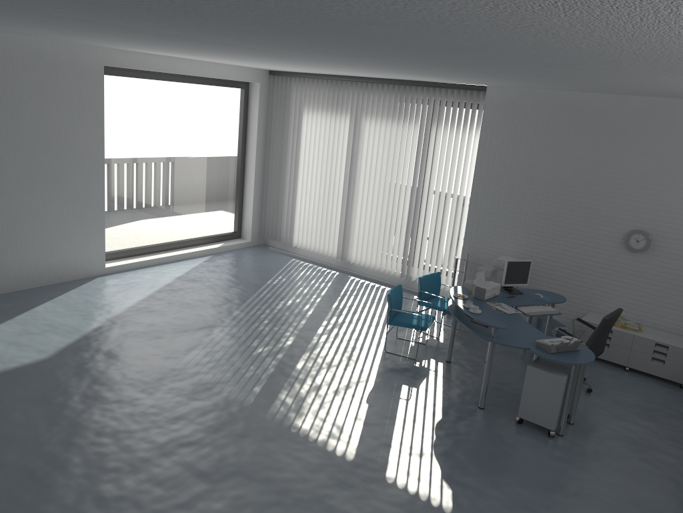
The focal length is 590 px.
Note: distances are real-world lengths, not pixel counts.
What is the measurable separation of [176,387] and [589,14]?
4890 mm

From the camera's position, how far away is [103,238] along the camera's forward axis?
8612 mm

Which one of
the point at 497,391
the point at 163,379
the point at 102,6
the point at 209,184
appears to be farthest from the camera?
the point at 209,184

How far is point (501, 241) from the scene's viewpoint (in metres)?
8.33

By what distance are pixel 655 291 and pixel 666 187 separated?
127cm

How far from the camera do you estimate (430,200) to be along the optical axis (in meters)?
9.04

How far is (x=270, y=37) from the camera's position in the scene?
412 cm

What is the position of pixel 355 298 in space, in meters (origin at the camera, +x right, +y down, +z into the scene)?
(0.20, 0.63, 8.78)

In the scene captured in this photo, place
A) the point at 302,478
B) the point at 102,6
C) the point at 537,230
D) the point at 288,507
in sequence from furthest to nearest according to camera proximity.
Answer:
1. the point at 537,230
2. the point at 302,478
3. the point at 288,507
4. the point at 102,6

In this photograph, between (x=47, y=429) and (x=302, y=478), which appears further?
(x=47, y=429)

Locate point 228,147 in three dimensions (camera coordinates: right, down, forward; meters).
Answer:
(-2.02, -1.94, 10.58)

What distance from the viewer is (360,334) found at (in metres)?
7.45

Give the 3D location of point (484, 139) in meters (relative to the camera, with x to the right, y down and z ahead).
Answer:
(2.00, -1.63, 8.25)

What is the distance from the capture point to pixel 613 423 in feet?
19.3

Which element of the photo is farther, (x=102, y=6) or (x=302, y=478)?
(x=302, y=478)

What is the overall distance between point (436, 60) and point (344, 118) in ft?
17.0

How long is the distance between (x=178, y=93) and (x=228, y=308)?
12.6 feet

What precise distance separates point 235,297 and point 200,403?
2.97 meters

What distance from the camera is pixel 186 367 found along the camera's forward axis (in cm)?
614

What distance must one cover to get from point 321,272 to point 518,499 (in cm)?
589

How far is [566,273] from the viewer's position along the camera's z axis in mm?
7853

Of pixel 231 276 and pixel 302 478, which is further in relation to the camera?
pixel 231 276

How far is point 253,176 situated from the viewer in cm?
1081
